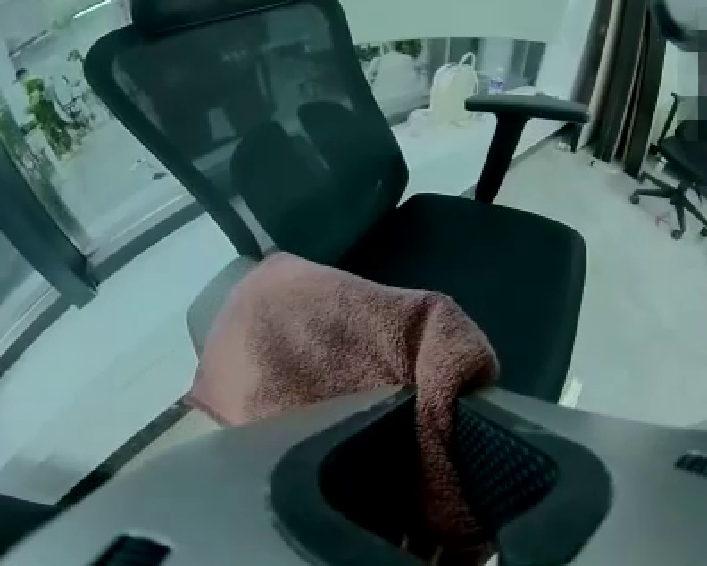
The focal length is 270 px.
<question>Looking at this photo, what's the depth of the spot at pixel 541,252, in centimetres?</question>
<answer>It's 46 centimetres away.</answer>
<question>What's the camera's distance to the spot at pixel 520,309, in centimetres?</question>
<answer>42 centimetres, roughly.</answer>
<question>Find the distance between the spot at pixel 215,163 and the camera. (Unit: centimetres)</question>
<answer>41 centimetres from the camera.</answer>
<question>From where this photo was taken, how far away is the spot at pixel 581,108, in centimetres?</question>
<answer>It's about 30 centimetres away.</answer>
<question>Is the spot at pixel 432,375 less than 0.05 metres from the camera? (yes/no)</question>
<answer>no</answer>
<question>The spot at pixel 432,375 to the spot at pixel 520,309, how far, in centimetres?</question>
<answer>They're about 41 centimetres apart.</answer>
